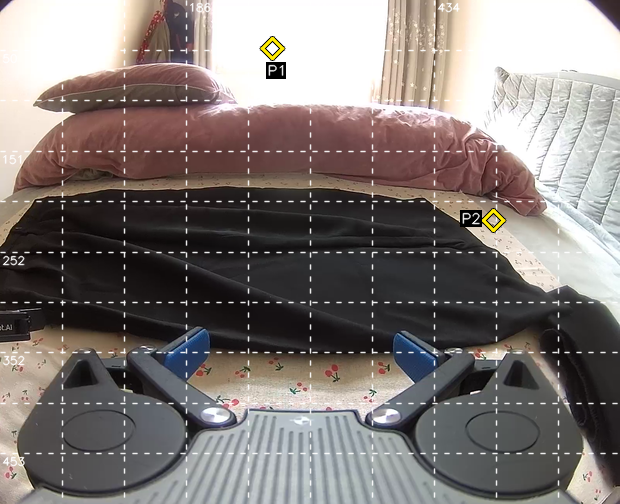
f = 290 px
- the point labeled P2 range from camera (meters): 0.570
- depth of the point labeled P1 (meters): 1.985
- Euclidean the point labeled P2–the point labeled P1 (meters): 2.362
